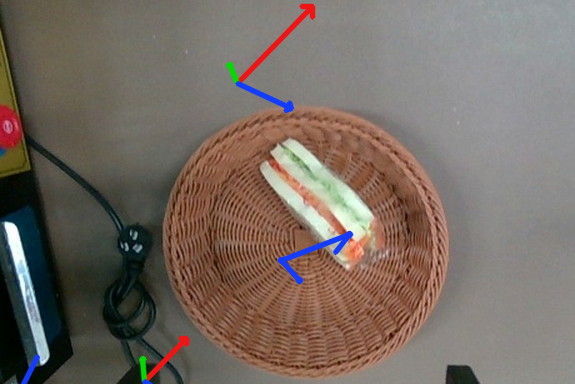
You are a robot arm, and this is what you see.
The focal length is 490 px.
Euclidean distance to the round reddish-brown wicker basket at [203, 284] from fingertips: 401 mm
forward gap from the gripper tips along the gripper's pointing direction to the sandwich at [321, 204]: 291 mm
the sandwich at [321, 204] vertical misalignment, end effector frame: up 16 mm
